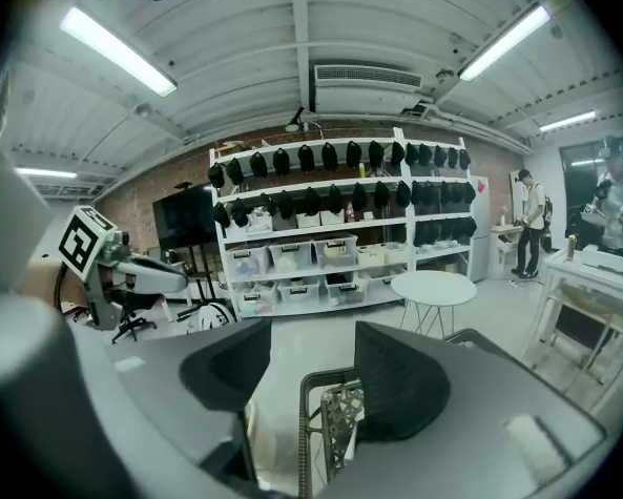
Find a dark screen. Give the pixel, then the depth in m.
(185,217), 1.63 metres
